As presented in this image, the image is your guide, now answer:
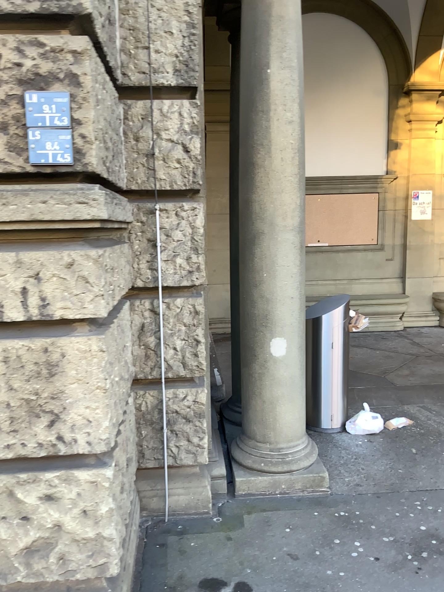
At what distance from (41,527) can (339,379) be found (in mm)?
2539

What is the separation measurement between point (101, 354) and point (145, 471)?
1.27m

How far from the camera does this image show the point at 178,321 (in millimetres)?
2633

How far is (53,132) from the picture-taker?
5.39 feet

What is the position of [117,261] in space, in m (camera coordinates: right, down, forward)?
(-0.39, -0.11, 1.86)

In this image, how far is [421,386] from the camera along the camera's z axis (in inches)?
183

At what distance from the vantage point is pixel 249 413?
3053 millimetres

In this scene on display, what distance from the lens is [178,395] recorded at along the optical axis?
8.85 feet

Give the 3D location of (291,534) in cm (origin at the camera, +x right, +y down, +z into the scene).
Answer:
(37, 128, 257)

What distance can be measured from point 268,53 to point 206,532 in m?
2.62

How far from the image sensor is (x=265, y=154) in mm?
2820

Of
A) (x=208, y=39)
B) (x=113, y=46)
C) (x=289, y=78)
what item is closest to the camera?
(x=113, y=46)

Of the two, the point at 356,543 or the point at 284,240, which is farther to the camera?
the point at 284,240

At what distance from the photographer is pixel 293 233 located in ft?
9.51

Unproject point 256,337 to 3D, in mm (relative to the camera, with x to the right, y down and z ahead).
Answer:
(217, 292, 2984)

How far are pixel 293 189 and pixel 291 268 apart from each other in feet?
1.51

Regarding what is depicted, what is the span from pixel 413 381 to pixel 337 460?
69.9 inches

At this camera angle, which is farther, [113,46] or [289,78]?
[289,78]

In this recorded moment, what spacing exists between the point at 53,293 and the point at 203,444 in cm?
142

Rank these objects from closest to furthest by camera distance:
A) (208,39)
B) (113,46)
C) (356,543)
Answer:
(113,46)
(356,543)
(208,39)

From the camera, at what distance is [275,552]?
2.44 m

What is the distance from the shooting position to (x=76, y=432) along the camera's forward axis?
5.91ft

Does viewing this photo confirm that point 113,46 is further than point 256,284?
No
